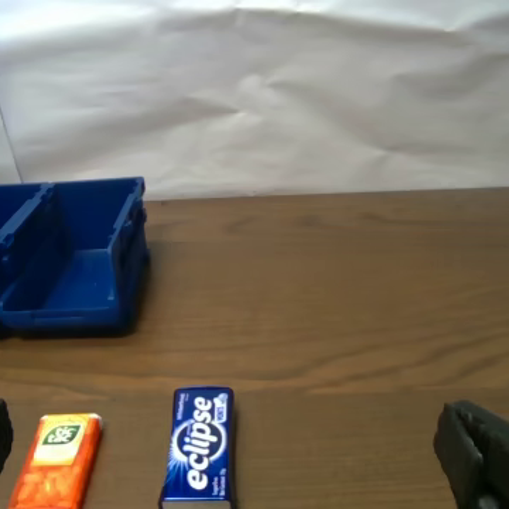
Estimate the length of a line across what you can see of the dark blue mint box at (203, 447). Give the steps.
True span ≈ 3.6 cm
Endpoints: (170, 447), (233, 447)
Apparent span = 233 - 170 = 63 px
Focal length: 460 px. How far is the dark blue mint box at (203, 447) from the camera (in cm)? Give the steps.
Depth = focal length × true span / apparent span = 460 × 3.6 / 63 = 26.3 cm
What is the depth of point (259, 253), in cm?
49.1
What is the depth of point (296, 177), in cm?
59.5
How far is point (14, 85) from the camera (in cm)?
54.0
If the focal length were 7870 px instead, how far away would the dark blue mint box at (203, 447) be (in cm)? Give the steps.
Depth = focal length × true span / apparent span = 7870 × 3.6 / 63 = 449.7 cm
